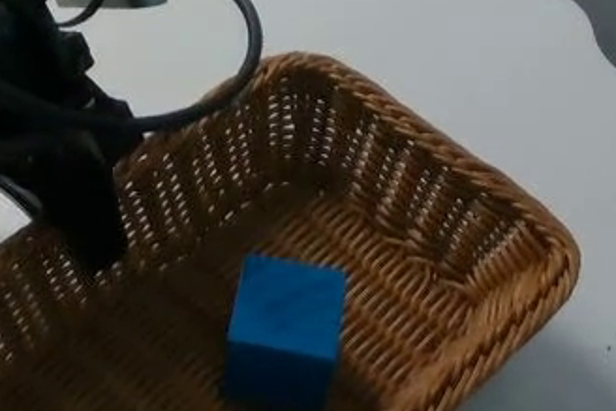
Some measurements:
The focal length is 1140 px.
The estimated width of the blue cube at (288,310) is forty-nine millimetres.
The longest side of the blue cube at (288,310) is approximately seventy-three millimetres.
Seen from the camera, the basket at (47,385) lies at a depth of five hundred fifty-four millimetres.
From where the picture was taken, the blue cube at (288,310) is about five hundred sixteen millimetres away.
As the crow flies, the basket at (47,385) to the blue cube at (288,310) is one hundred twenty-five millimetres.
